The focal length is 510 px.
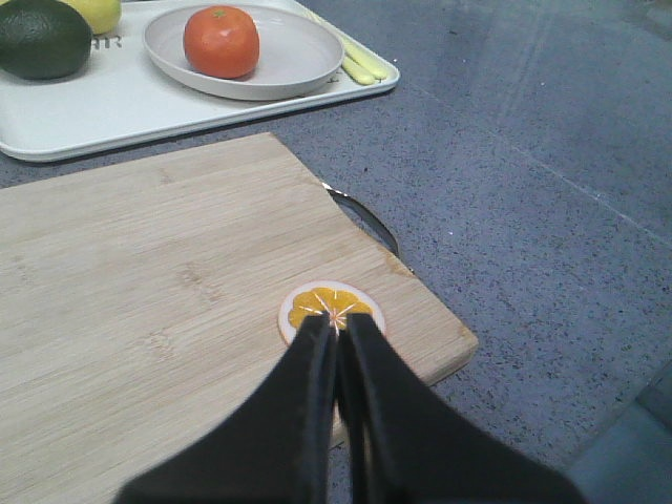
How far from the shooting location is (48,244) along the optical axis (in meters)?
0.298

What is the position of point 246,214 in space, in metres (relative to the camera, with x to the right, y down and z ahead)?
(-0.060, -0.009, 0.340)

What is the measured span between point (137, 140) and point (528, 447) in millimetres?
338

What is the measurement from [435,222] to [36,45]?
0.352m

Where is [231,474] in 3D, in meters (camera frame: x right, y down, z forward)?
(-0.012, 0.029, 0.061)

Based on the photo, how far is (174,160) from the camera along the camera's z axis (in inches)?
14.77

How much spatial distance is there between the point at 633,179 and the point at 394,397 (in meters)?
0.478

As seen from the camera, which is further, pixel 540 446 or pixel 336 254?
pixel 336 254

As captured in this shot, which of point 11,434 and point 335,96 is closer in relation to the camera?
point 11,434

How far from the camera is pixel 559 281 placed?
35.4cm

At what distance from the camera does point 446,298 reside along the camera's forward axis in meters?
0.328

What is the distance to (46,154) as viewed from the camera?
36.5 cm

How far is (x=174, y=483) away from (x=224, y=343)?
210 millimetres

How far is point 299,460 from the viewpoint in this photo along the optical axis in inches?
2.51

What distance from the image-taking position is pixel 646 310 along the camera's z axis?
345 millimetres

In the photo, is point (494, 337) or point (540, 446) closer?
point (540, 446)

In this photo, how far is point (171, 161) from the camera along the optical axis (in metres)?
0.374

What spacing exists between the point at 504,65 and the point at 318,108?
287mm

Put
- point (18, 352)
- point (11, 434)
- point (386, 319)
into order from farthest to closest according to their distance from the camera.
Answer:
point (386, 319) > point (18, 352) > point (11, 434)

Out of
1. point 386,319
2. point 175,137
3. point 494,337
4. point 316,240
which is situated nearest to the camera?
point 386,319

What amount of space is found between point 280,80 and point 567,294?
338 millimetres

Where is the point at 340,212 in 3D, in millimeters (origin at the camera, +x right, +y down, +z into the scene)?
(3, -11, 354)

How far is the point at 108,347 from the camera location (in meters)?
0.253
